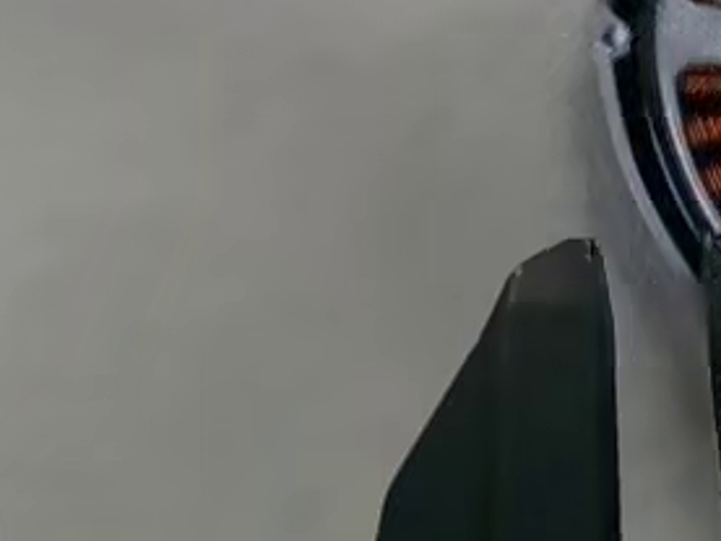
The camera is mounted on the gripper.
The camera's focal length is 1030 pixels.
- Where along the depth axis is point 563,261, counting from the camera?
(A) 16.0cm
(B) 9.1cm
(C) 5.2cm
(D) 3.0cm
- (B)
- Report the depth value at point 563,378.
(A) 7.1cm
(B) 3.6cm
- (A)
- How far does point 612,76 lie from the point of view of this shot?
(A) 12.3cm
(B) 24.7cm
- (A)
- Camera-to-point 485,355 range?
(A) 7.6cm
(B) 2.5cm
(C) 13.3cm
(D) 4.3cm
- (A)
- How far does point 568,277 lie from the point of view of this shot?
(A) 5.1cm
(B) 1.8cm
(C) 8.5cm
(D) 3.1cm
- (C)
- Need depth of point 623,120 from the camera.
(A) 5.6cm
(B) 12.2cm
- (B)
- How far away does point 527,321 sit from the point where this was shot?
(A) 4.2cm
(B) 7.7cm
(C) 14.1cm
- (B)
